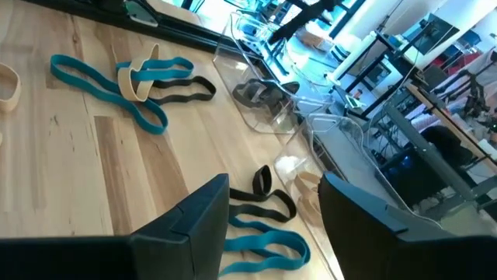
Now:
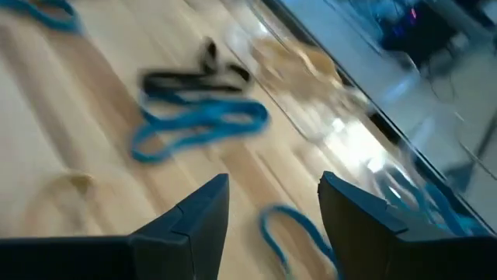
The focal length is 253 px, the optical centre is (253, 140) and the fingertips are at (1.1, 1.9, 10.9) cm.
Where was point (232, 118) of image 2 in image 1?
[275, 248]
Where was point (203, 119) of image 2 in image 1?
[254, 246]
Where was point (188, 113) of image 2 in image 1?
[243, 237]
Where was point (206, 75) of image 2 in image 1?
[258, 197]
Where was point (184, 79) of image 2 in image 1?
[242, 201]
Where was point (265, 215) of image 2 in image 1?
out of view
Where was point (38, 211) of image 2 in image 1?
out of view
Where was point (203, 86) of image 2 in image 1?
[256, 211]
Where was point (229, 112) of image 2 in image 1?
[274, 243]
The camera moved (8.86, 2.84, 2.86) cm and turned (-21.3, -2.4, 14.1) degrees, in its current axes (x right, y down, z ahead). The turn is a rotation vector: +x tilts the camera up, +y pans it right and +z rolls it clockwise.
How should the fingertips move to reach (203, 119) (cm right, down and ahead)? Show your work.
Match in image 1: (254, 246)
Lens distortion: small
Without the rotation = (254, 246) rotated by (21.3, 2.4, -14.1) degrees = (277, 143)
Shift in x = 277 - 203 = 74 px
Pixels from centre = 277 - 253 = 24 px
Depth = (focal length * move right - pixels from centre * move ahead) / shift = (253 * 8.86 - 24 * 2.86) / 74 = (2241.58 - 68.64) / 74 = 2172.94 / 74 = 29.4 cm
Right of the camera = (x - centre x) * depth / focal length = (203 - 253) * 29.4 / 253 = -5.8 cm
Down from the camera = (y - centre y) * depth / focal length = (119 - 140) * 29.4 / 253 = -2.4 cm
Offset = (right, down, depth) - fingertips = (-5.8, -2.4, 29.4) - (1.1, 1.9, 10.9) = (-6.9, -4.3, 18.5) cm
Between the fingers? no
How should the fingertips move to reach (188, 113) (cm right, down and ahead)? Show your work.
Match in image 1: (243, 237)
Lens distortion: small
Without the rotation = (243, 237) rotated by (21.3, 2.4, -14.1) degrees = (265, 138)
Shift in x = 265 - 188 = 77 px
Pixels from centre = 265 - 253 = 12 px
Depth = (focal length * move right - pixels from centre * move ahead) / shift = (253 * 8.86 - 12 * 2.86) / 77 = (2241.58 - 34.32) / 77 = 2207.26 / 77 = 28.7 cm
Right of the camera = (x - centre x) * depth / focal length = (188 - 253) * 28.7 / 253 = -7.4 cm
Down from the camera = (y - centre y) * depth / focal length = (113 - 140) * 28.7 / 253 = -3.1 cm
Offset = (right, down, depth) - fingertips = (-7.4, -3.1, 28.7) - (1.1, 1.9, 10.9) = (-8.5, -5.0, 17.8) cm
Between the fingers? no
